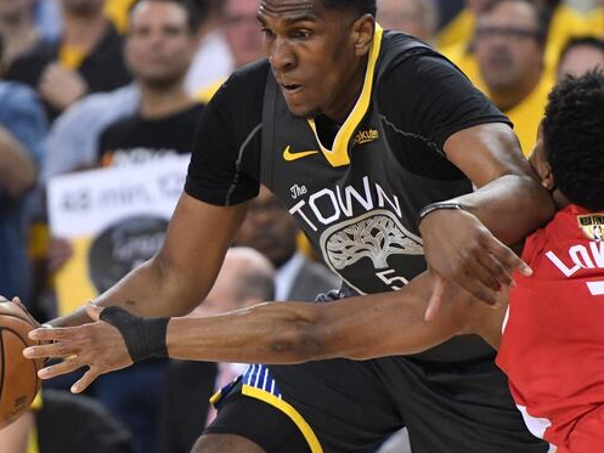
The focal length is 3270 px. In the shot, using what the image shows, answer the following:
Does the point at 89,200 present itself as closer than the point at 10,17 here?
Yes

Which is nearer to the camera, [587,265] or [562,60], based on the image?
[587,265]

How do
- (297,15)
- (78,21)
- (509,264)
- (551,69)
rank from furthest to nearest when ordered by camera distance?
(78,21) → (551,69) → (297,15) → (509,264)

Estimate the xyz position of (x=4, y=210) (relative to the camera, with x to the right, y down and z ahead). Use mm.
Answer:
(-1515, -80, 16636)

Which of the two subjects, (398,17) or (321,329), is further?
(398,17)

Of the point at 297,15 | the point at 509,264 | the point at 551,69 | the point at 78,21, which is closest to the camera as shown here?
the point at 509,264

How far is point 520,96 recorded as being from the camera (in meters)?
14.6

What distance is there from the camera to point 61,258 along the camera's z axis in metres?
15.6

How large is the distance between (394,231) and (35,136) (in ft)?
28.1

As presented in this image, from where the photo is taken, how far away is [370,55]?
344 inches

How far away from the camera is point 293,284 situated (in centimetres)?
1433

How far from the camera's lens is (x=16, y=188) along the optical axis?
1650 centimetres

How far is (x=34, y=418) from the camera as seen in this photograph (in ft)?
43.9

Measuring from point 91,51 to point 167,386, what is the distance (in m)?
5.41

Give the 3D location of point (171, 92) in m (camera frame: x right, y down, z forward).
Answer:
(-0.64, -0.65, 15.98)

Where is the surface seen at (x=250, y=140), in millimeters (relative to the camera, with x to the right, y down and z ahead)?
(-144, -243, 9221)

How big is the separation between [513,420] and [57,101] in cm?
948

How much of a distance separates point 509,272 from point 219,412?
7.98 ft

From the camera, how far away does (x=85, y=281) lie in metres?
15.3

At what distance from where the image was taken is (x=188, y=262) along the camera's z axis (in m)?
9.54

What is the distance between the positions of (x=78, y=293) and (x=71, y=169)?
1.60m

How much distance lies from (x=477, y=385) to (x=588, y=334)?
194 centimetres

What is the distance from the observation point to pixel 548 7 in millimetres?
17606
